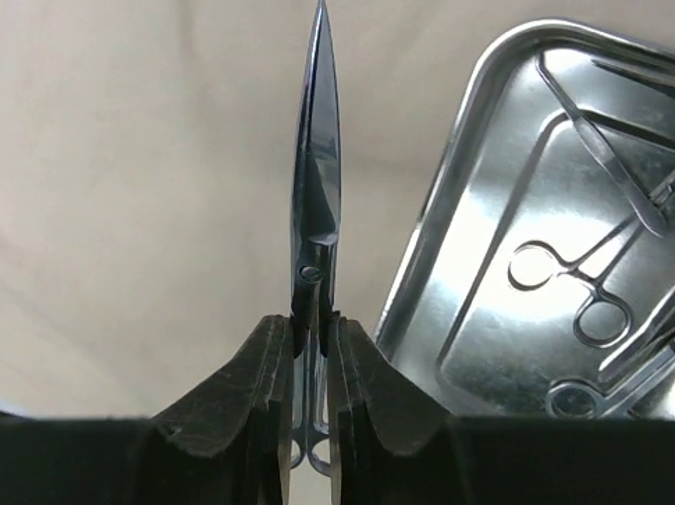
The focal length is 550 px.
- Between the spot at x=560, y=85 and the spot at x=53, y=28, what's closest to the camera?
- The spot at x=560, y=85 is closer to the camera.
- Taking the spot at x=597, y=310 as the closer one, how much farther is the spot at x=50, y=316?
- Around 21.0 cm, I think.
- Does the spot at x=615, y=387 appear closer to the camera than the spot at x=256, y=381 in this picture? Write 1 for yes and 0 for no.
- 0
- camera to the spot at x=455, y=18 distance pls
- 26.5 cm, roughly.
